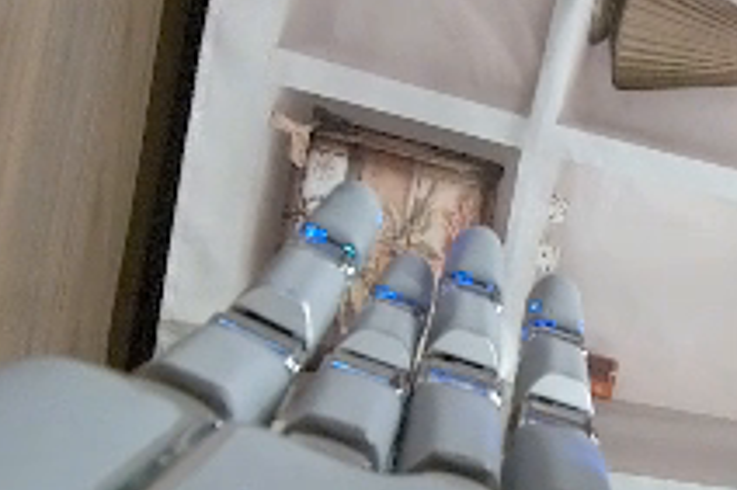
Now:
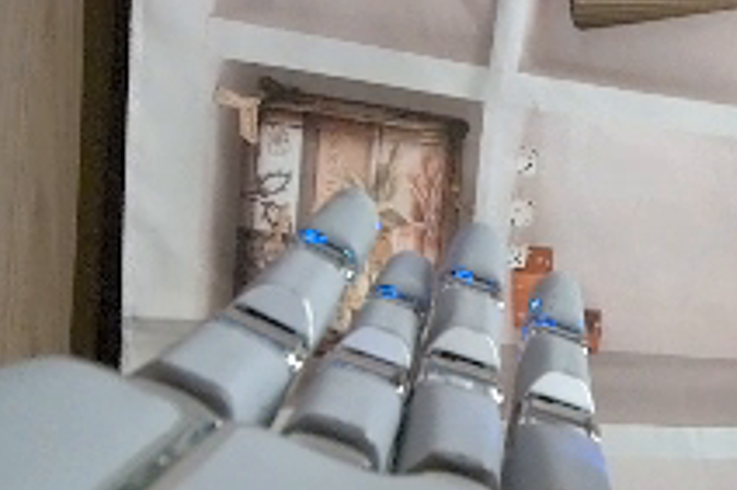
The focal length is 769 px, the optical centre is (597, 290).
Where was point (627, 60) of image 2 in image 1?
[662, 123]
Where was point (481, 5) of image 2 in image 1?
[527, 58]
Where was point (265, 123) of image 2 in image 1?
[315, 149]
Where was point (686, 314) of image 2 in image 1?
[700, 372]
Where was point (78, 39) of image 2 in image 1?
[150, 56]
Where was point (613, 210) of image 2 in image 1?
[636, 263]
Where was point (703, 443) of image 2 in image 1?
out of view
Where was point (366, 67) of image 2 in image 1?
[414, 106]
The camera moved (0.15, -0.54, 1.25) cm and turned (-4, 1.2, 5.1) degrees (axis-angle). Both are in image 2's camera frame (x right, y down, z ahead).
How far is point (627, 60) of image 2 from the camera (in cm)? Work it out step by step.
Match in image 1: (662, 123)
Lens distortion: small, but non-square pixels can throw off triangulation
Depth ≈ 46.4 cm
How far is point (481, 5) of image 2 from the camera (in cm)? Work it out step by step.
Match in image 1: (527, 58)
Lens distortion: small, but non-square pixels can throw off triangulation
Depth ≈ 43.3 cm
